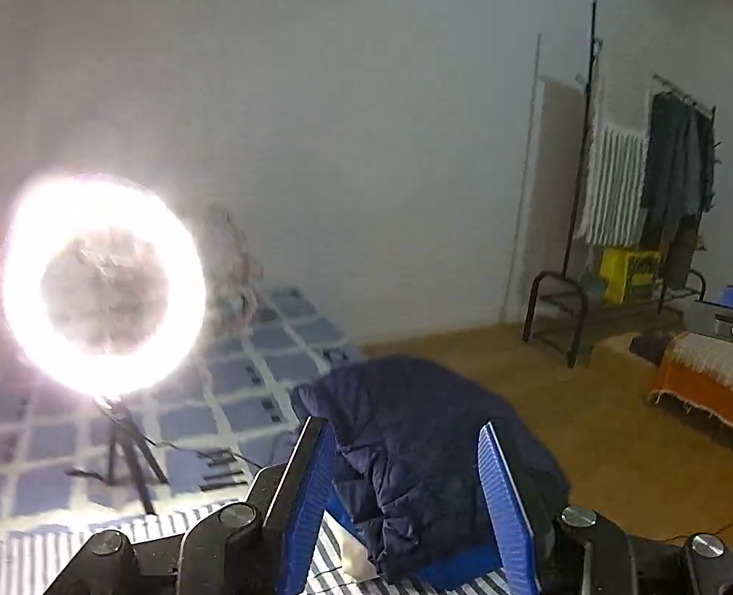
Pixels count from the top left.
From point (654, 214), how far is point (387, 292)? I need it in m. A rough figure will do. 1.5m
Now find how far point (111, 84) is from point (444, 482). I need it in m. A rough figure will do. 1.6m
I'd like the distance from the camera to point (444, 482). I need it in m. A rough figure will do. 0.5m
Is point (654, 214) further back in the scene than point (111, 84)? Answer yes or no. yes
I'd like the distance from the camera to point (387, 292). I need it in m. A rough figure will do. 2.0m
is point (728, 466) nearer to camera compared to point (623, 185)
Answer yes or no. yes
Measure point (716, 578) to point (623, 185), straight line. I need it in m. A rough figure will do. 2.3m
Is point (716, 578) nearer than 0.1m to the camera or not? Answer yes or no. yes
